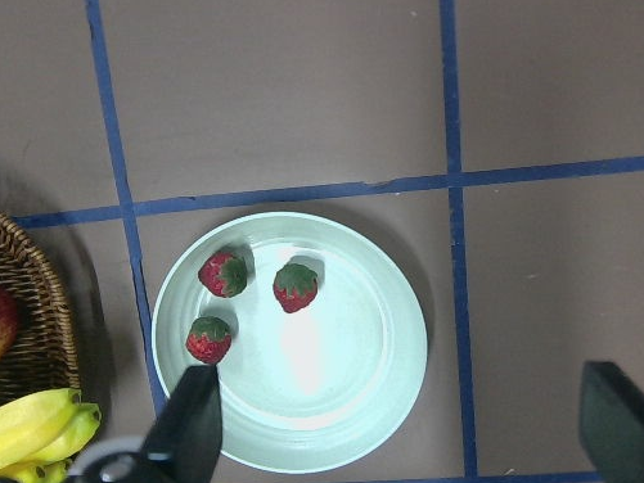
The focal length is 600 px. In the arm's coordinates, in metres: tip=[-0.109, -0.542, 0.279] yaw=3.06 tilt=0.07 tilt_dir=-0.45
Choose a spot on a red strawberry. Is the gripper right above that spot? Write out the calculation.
Red strawberry: at (296, 281)
Where the gripper would land: (406, 214)
Gap right in the image ~ -0.075 m
Gap up in the image ~ -0.041 m
Image right, in the arm's axes = (cos(yaw), sin(yaw)) = (cos(3.06), sin(3.06)) = (-0.997, 0.082)
Image up, in the arm's axes = (-sin(yaw), cos(yaw)) = (-0.082, -0.997)
Move = gap right * image right + gap up * image up = -0.075 * (-0.997, 0.082) + (-0.041) * (-0.082, -0.997) = (0.078, 0.035) m
Goal = tip + move = (-0.109, -0.542) + (0.078, 0.035) = (-0.031, -0.507) m
Length of the move = sqrt(0.078**2 + 0.035**2) = 0.085 m
Lined up (within 0.02 m)? 0.085 >= 0.02, so no
